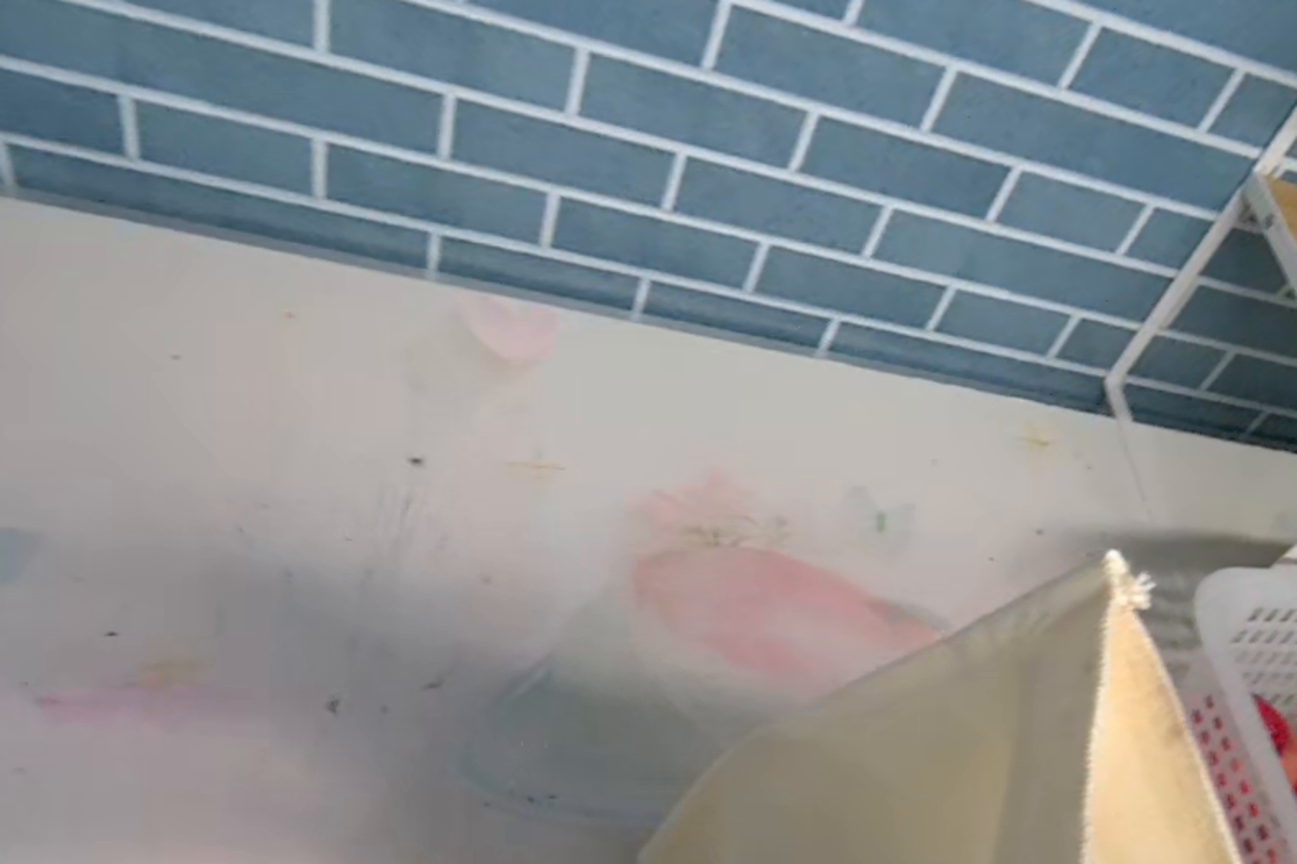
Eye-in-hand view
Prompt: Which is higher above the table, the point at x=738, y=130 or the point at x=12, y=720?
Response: point at x=738, y=130

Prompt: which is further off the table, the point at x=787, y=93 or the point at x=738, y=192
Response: point at x=787, y=93

